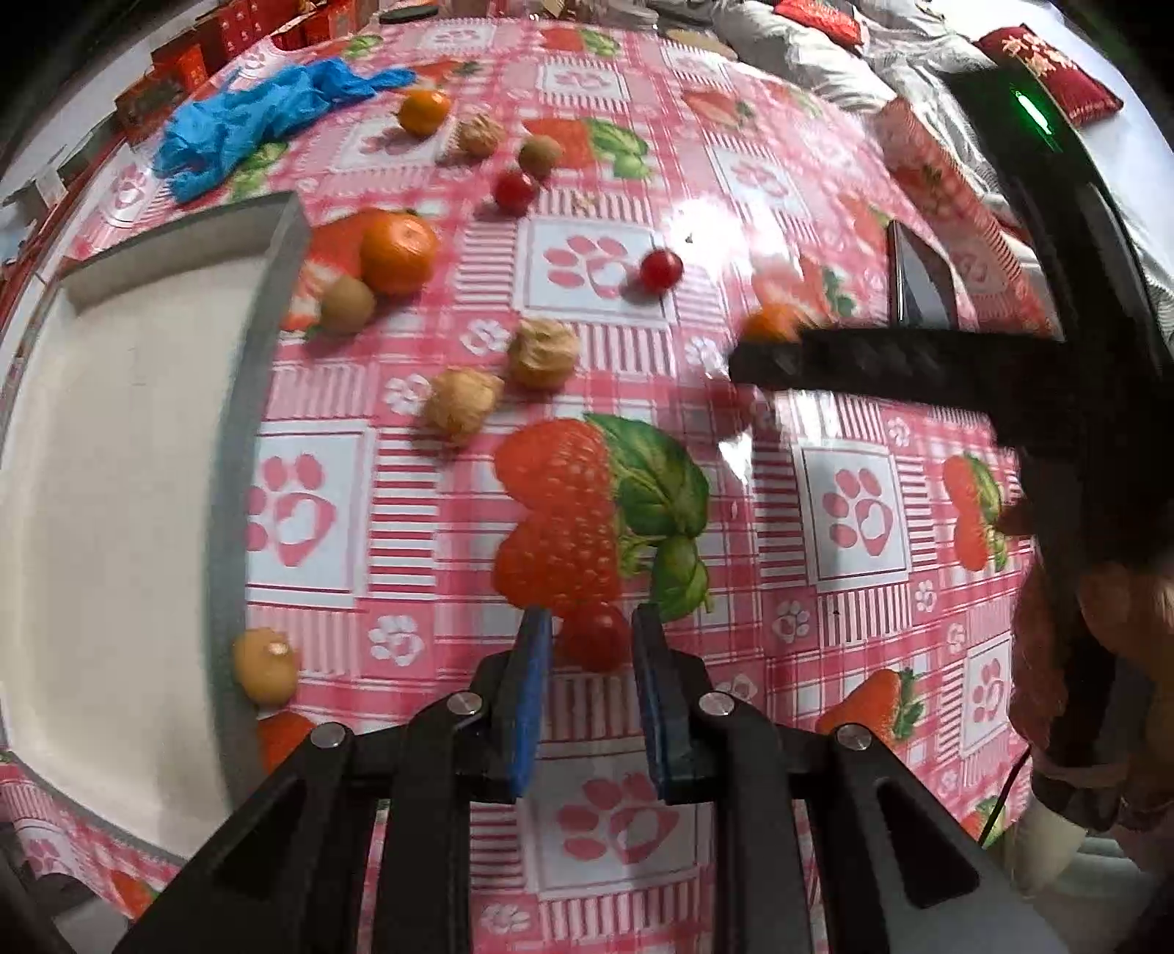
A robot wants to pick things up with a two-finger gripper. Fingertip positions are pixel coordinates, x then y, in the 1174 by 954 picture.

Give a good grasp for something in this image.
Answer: [[616, 262], [696, 299]]

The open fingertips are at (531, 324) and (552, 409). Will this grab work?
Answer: Yes

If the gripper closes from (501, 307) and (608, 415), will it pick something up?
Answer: Yes

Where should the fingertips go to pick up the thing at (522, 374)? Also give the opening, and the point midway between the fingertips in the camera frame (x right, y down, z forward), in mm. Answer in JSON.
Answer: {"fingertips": [[493, 343], [591, 387]], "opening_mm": 45, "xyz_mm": [-21, -56, 177]}

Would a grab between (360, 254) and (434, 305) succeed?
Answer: Yes

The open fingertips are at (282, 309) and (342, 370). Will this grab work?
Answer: No

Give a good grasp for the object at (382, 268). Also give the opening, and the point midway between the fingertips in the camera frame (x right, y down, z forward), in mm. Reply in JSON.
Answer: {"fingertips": [[354, 261], [426, 310]], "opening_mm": 53, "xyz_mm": [-92, -98, 171]}

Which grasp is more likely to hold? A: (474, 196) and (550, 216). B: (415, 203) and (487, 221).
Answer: A

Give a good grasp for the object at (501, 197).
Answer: [[473, 200], [558, 203]]

